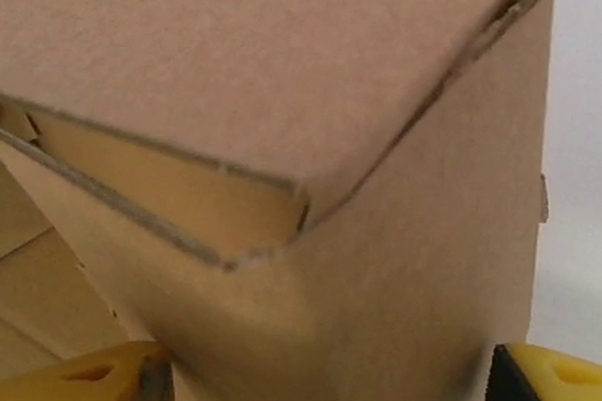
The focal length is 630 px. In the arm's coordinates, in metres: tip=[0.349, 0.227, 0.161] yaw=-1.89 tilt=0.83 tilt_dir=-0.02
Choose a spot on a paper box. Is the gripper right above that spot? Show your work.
Paper box: pixel (279, 141)
Where the gripper would land: (460, 363)
Error right in the picture ≈ 0.011 m (as if seen from straight overhead; perspective puts the point's pixel left of the landing spot)
Error up in the picture ≈ 0.021 m
Picture right, in the arm's axes = (cos(yaw), sin(yaw)) = (cos(-1.89), sin(-1.89)) = (-0.314, -0.949)
Picture up, in the arm's axes = (-sin(yaw), cos(yaw)) = (0.949, -0.314)
Move = error right · picture right + error up · picture up = 0.011 · (-0.314, -0.949) + 0.021 · (0.949, -0.314) = (0.016, -0.017) m
Target = tip + move = (0.349, 0.227) + (0.016, -0.017) = (0.365, 0.210) m
Length of the move = √(0.016² + (-0.017)²) = 0.023 m
Lined up (within 0.02 m)? 0.023 ≥ 0.02, so no
